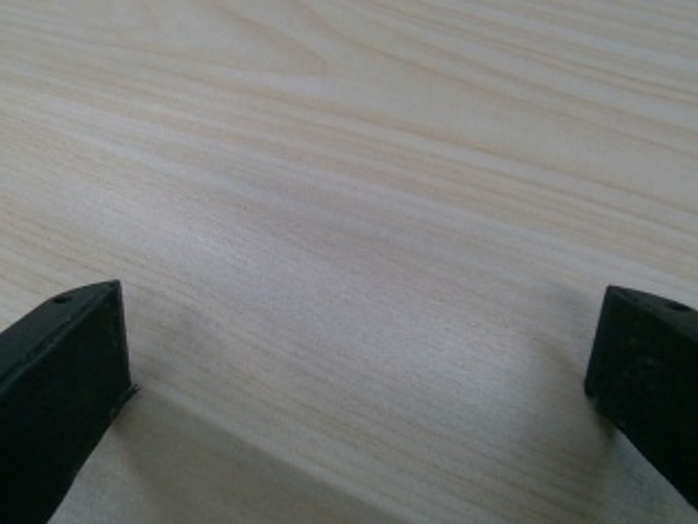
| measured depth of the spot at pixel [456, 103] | 13.4 centimetres. |
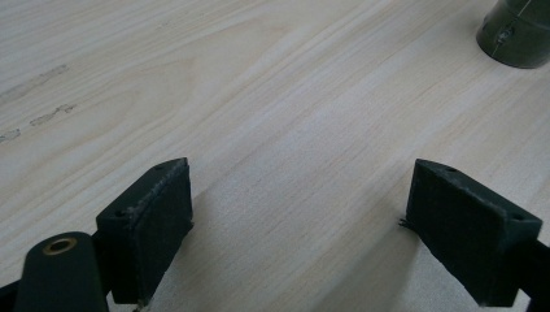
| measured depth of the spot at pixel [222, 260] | 9.5 centimetres. |
